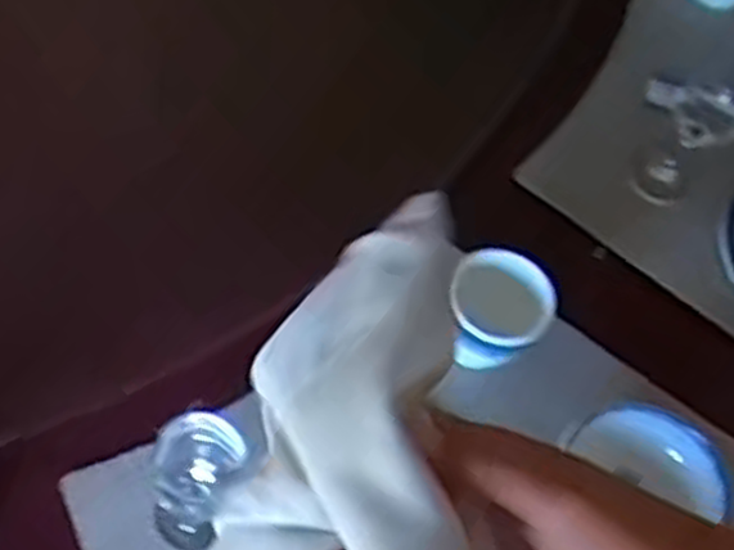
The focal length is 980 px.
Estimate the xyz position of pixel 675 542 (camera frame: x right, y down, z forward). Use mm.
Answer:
(108, 96, 369)

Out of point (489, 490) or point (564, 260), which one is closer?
point (489, 490)

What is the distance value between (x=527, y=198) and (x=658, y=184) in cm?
11.1

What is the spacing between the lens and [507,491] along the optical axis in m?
0.347

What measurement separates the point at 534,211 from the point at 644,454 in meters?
0.234

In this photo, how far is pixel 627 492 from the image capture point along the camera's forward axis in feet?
1.237

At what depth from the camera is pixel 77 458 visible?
65.8 centimetres

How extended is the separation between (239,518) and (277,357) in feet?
0.226

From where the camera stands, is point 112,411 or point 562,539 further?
point 112,411

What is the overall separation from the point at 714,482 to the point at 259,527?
1.388ft

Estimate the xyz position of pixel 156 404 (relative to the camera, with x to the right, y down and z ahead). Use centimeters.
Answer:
(-14.6, 9.0, 66.3)

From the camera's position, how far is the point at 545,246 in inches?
33.59

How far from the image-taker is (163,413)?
0.663 m

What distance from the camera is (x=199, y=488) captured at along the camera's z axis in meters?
0.614

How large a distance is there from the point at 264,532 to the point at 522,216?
0.523 m

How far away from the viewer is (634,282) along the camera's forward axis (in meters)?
0.823

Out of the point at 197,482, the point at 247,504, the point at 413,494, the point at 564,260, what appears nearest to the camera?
the point at 413,494

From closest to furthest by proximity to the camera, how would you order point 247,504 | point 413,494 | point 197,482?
point 413,494 → point 247,504 → point 197,482

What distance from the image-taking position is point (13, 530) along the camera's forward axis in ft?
2.077

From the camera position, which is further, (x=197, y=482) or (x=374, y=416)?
(x=197, y=482)

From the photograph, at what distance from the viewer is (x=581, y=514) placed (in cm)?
34.9

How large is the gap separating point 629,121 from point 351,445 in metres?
0.680

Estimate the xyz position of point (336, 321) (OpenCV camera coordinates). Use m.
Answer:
(-0.012, 0.018, 0.367)
